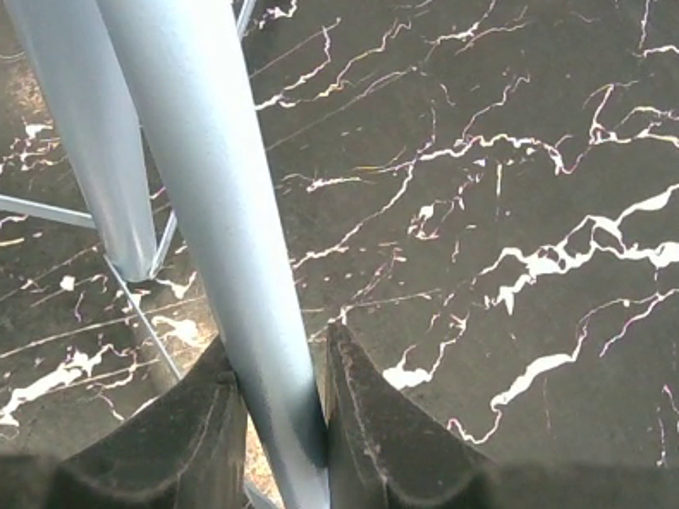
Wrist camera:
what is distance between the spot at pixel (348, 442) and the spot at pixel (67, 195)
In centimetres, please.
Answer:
Approximately 25.7 cm.
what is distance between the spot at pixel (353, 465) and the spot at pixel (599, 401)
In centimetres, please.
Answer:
Approximately 28.8 cm.
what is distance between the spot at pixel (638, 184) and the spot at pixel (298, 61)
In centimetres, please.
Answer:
Approximately 19.3 cm.
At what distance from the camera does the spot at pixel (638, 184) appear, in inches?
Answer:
14.6 in from the camera.
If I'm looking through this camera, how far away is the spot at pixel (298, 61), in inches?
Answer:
Around 13.7 in.
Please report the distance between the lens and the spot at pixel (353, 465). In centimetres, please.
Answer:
7.6 cm, roughly.
